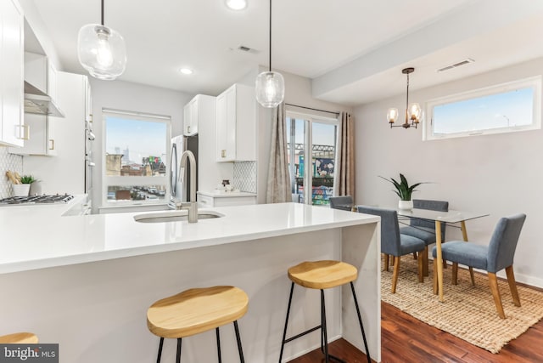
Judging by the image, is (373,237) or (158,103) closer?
(373,237)

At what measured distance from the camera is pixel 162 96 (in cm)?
468

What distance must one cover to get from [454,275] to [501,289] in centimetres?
46

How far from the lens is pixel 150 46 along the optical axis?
3.21 meters

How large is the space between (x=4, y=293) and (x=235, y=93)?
3.14m

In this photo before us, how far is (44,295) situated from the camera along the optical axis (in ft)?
3.61

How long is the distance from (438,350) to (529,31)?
2712 millimetres

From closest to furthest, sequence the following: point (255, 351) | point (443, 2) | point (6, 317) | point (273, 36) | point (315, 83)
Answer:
point (6, 317), point (255, 351), point (443, 2), point (273, 36), point (315, 83)

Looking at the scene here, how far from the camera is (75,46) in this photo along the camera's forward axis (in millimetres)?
3254

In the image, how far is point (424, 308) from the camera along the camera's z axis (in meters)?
2.40

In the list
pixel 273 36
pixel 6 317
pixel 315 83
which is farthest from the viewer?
pixel 315 83

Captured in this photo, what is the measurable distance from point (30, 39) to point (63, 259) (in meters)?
2.37

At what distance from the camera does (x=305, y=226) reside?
4.53 feet

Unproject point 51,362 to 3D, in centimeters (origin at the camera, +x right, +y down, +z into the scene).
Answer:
(-80, 66, 98)

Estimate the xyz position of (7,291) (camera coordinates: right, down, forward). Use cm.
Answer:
(-103, 43, 104)

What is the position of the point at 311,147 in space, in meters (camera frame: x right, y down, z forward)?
(0.69, -0.58, 4.55)

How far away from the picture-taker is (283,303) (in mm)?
1726

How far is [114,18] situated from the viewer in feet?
8.66

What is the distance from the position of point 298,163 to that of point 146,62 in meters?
2.66

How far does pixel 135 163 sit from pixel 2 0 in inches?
131

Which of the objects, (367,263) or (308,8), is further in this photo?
(308,8)

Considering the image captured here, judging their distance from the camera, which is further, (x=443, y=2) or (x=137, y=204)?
(x=137, y=204)

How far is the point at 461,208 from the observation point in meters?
3.50
